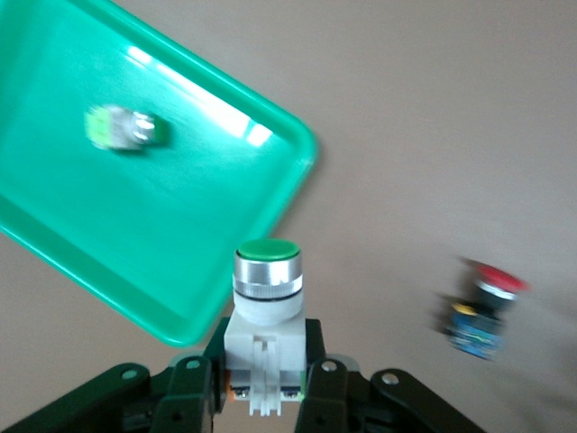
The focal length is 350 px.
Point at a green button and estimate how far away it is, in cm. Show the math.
Position in the image: (263, 250)
Edge pixels: (238, 250), (299, 250)
Apparent size = 299 - 238 = 61 px
Physical size ≈ 2.3 cm
Distance from the camera = focal length · physical size / apparent size = 350 · 2.3 / 61 = 13.2 cm
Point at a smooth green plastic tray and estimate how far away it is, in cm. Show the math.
Position in the image: (145, 227)
Edge pixels: (44, 258), (179, 46)
Apparent size = √((179 - 44)² + (258 - 46)²) = 251 px
Physical size ≈ 24.8 cm
Distance from the camera = focal length · physical size / apparent size = 350 · 24.8 / 251 = 34.6 cm
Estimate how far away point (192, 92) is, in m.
0.337
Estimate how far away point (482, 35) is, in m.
0.304
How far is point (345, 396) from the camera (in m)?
0.100
